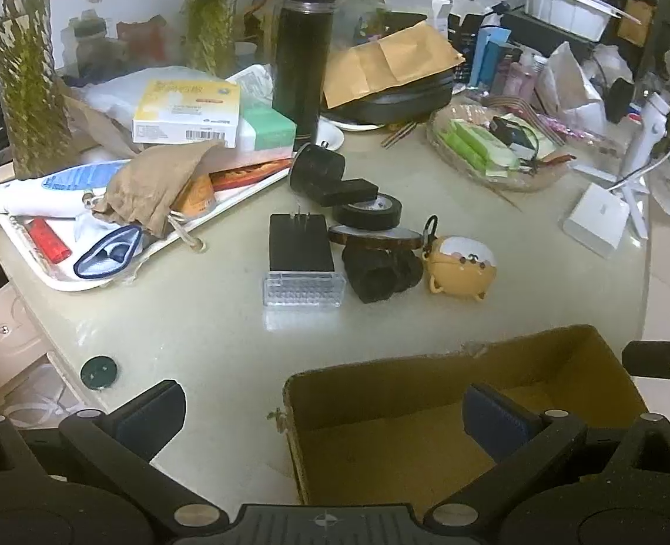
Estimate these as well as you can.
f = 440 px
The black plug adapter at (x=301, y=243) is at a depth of 15.3 inches.
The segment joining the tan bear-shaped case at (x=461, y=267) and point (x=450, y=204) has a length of 6.7 inches.
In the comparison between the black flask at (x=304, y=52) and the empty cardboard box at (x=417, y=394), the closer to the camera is the empty cardboard box.
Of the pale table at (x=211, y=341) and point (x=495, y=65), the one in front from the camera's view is the pale table at (x=211, y=341).
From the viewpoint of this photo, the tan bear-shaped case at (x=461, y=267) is 14.8 inches away.
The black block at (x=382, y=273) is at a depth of 14.4 inches.
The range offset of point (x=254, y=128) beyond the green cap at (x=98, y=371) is 7.1 inches.
